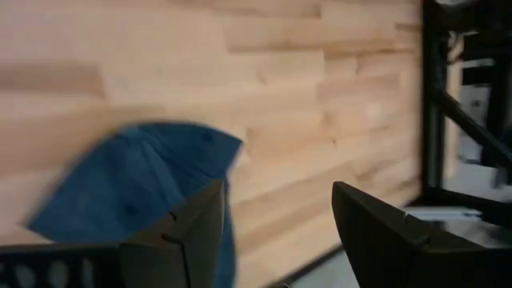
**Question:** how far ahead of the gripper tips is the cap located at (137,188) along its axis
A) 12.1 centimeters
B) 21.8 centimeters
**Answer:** A)

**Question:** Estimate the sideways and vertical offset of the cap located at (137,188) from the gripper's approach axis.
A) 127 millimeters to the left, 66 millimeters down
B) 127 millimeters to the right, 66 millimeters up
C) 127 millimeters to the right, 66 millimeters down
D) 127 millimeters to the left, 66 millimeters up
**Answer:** A)

